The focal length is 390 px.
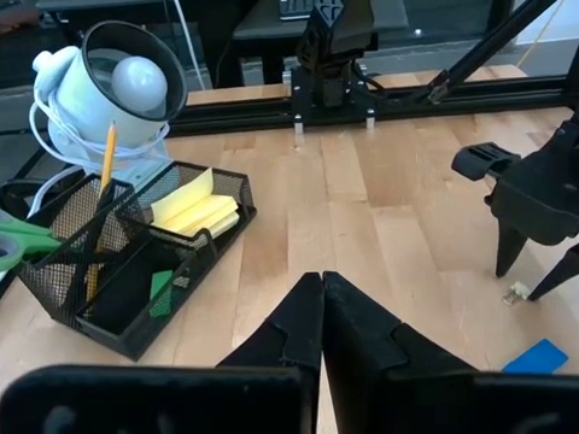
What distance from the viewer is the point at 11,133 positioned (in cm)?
250.1

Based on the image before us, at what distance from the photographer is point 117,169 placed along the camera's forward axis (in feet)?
1.435

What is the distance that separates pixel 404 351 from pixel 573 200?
23.9 cm

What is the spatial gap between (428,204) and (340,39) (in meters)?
0.235

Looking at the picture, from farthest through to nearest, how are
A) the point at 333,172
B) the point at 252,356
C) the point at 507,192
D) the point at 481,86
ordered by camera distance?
the point at 481,86, the point at 333,172, the point at 507,192, the point at 252,356

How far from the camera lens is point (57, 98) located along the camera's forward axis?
39.8 cm

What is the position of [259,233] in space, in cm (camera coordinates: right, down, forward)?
(-3.2, 1.8, 42.7)

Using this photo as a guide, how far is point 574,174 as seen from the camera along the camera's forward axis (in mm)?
255

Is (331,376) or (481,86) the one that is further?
(481,86)

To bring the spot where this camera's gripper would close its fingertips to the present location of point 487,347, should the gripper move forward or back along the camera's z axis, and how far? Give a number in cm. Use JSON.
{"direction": "forward", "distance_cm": 19.4}

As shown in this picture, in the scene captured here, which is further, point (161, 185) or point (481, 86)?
point (481, 86)

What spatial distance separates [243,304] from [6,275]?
25.1 cm

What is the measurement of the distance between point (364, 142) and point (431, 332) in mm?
306

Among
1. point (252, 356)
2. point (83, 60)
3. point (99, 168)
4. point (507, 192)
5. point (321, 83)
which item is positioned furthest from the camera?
point (321, 83)

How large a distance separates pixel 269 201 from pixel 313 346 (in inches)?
15.99

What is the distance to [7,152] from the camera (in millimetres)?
2298

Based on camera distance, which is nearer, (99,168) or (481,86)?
(99,168)

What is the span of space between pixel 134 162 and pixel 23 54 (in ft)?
10.431

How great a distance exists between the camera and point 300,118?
0.576m

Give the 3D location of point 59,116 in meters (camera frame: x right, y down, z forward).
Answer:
(-0.236, -0.103, 0.397)

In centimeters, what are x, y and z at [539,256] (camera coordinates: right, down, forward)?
(23.7, 3.7, 37.0)

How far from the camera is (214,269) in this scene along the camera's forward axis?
391 millimetres

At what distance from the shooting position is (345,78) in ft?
1.869

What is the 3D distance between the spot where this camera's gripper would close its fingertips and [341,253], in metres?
0.288

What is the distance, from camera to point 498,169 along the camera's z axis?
32.2 centimetres

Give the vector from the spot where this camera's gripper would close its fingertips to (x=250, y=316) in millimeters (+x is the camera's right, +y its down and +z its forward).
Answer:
(-43, 68, 235)

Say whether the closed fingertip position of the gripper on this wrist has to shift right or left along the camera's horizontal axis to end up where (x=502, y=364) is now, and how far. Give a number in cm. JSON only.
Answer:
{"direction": "right", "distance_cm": 15.1}
